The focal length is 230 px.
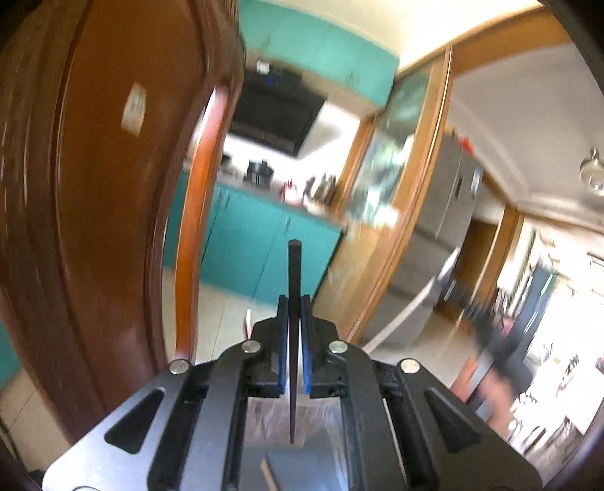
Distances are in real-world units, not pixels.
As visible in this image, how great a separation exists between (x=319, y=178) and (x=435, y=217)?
1.001 m

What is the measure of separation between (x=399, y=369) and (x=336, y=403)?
11.65 inches

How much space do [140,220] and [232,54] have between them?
22.4 centimetres

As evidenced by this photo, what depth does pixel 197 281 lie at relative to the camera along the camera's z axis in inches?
13.20

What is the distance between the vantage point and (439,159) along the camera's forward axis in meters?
1.409

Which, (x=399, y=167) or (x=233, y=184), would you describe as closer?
(x=399, y=167)

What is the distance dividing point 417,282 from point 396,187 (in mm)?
882

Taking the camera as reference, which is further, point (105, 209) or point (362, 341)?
point (362, 341)

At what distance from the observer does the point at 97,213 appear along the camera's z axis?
0.110m

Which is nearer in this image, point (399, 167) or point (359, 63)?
point (399, 167)

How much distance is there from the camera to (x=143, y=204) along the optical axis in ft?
0.540

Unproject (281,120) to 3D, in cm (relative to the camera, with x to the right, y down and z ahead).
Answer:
(-8.2, -98.1, 167.5)

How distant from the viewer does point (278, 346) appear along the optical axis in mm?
82

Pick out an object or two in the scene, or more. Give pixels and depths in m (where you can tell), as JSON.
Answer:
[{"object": "wooden chair", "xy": [94, 196], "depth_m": 0.103}, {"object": "dark chopstick", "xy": [293, 280]}]

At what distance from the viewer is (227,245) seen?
1.542m

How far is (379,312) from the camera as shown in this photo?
1.628 m

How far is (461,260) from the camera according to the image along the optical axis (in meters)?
3.535

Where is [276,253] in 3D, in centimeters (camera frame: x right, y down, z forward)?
(-10.4, 6.6, 160.0)
